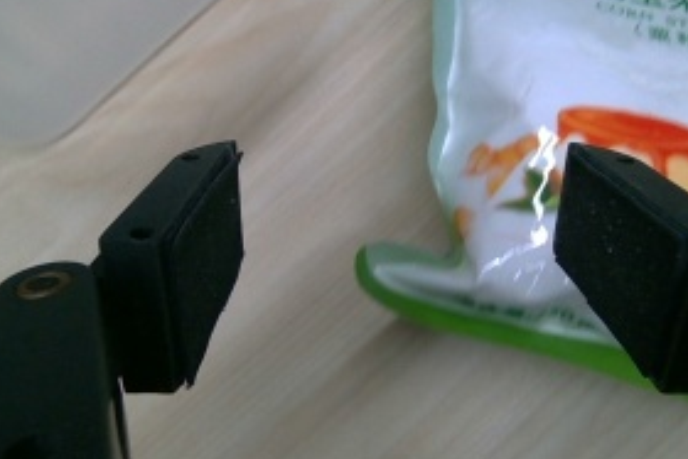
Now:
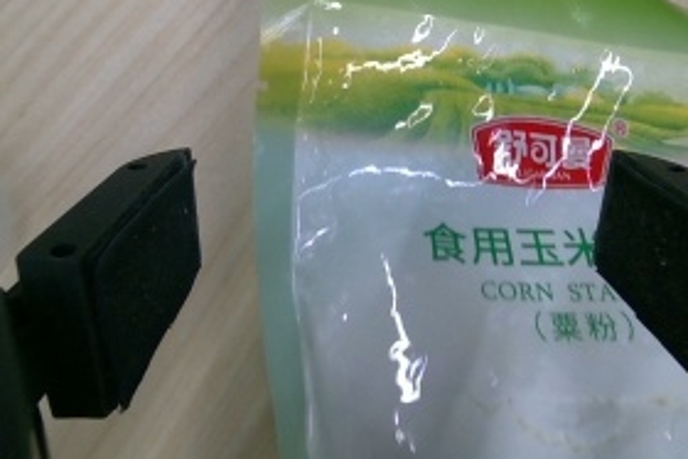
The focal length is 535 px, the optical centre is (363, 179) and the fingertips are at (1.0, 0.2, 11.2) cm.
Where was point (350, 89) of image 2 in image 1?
out of view
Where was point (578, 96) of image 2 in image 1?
out of view
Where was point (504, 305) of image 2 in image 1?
[612, 16]
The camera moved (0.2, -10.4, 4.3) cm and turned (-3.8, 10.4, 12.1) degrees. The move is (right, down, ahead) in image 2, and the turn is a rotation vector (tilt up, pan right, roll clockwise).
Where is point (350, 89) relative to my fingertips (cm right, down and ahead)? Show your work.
Same point in image 1: out of view, so can't triangulate
Estimated depth ≈ 13.3 cm
Right of the camera = (x − centre x) × depth / focal length = (350 − 363) × 13.3 / 535 = -0.3 cm
Down from the camera = (y − centre y) × depth / focal length = (89 − 179) × 13.3 / 535 = -2.2 cm
Offset = (right, down, depth) − fingertips = (-0.3, -2.2, 13.3) − (1.0, 0.2, 11.2) = (-1.3, -2.4, 2.1) cm
Would the fingertips close on that exact spot? no
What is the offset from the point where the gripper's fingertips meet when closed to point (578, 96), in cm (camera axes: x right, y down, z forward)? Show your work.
Same point in image 1: out of view, so can't triangulate
Estimated depth ≈ 13.9 cm
Right of the camera = (x − centre x) × depth / focal length = (578 − 363) × 13.9 / 535 = 5.6 cm
Down from the camera = (y − centre y) × depth / focal length = (96 − 179) × 13.9 / 535 = -2.2 cm
Offset = (right, down, depth) − fingertips = (5.6, -2.2, 13.9) − (1.0, 0.2, 11.2) = (4.6, -2.4, 2.7) cm
Would the fingertips close on that exact spot? no
